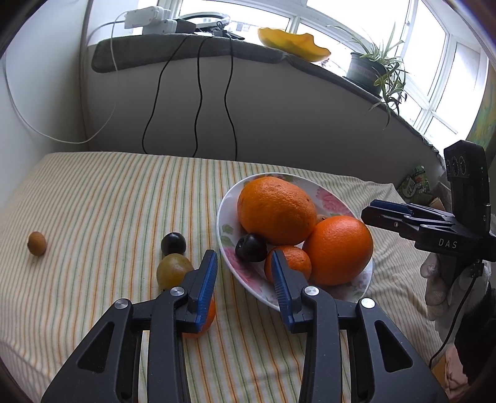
From the camera's view, which side of the greenish fruit seen at (172,270) should I push, left or right, to slide it toward the potted plant seen at (369,68)?
Answer:
left
Which way should I push the mandarin seen at (294,260) to get it farther from the potted plant seen at (369,68): left or right, from the camera's view?
Answer:
left
Which side should I shove the greenish fruit seen at (172,270) from, right or left, so it slides out of the frame across the closer side edge?
Answer:
right
After applying np.flipud to the image, which would appear lower, the potted plant seen at (369,68) or the mandarin seen at (294,260)?
Answer:
the potted plant
